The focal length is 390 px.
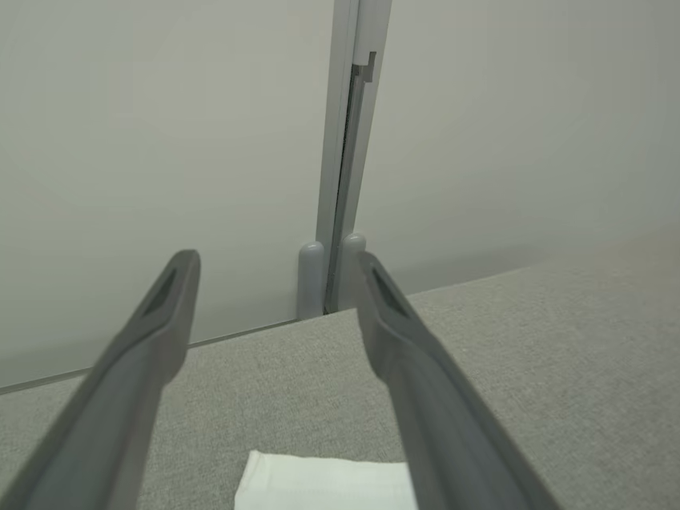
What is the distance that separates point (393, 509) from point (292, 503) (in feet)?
0.165

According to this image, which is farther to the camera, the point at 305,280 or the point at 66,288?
the point at 305,280

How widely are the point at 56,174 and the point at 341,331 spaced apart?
362 millimetres

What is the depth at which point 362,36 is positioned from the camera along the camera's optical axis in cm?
44.0

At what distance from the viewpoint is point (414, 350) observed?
77mm

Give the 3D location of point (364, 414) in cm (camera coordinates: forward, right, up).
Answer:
(24.6, 1.4, -9.6)

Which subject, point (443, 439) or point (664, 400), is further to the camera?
point (664, 400)

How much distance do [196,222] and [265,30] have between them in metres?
0.247

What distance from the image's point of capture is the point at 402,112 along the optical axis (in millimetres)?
523

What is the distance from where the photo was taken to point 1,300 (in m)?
0.435

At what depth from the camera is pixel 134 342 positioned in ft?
0.229

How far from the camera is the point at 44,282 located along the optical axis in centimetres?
45.7

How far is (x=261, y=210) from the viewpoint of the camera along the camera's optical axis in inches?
20.77

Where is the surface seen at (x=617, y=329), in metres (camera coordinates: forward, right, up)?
(0.327, 0.211, -0.056)

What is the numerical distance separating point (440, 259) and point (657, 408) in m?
0.480

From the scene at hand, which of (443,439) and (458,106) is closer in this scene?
(443,439)

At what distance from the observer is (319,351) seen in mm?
285
